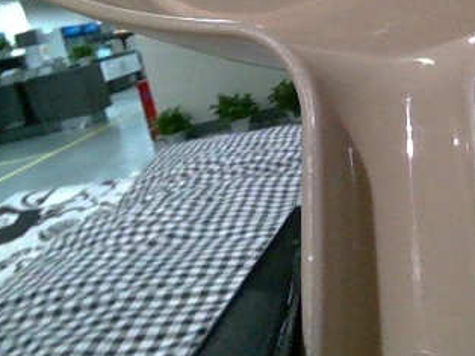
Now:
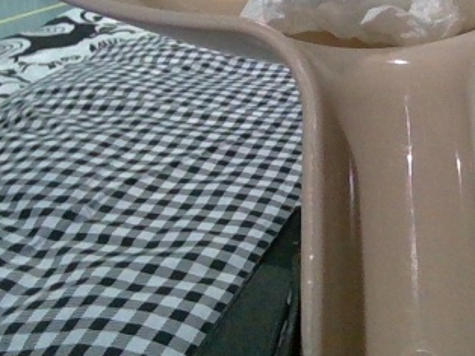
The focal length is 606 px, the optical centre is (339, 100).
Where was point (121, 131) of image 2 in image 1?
[102, 332]
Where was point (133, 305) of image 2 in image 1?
out of view
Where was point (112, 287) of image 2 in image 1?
out of view
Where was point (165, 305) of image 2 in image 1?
out of view
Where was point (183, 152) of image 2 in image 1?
[172, 342]
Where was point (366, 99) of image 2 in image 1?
moved
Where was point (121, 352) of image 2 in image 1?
out of view
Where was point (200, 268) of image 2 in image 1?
out of view
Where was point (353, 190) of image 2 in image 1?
moved
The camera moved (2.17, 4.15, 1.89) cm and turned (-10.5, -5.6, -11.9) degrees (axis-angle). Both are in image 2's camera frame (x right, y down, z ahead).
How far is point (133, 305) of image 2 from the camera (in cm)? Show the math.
Same point in image 1: out of view, so can't triangulate
Depth ≈ 39.7 cm
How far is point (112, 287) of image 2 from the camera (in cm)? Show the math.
Same point in image 1: out of view, so can't triangulate
Depth ≈ 41.5 cm
